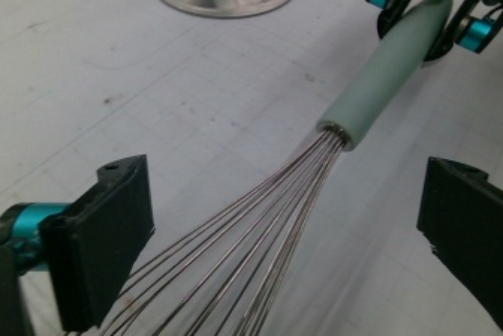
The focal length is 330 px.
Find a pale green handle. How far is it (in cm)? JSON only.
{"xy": [352, 113], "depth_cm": 14.8}
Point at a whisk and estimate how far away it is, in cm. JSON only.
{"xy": [202, 290], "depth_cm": 15.7}
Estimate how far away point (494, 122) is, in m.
0.229
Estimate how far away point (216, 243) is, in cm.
17.1
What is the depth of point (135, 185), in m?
0.089
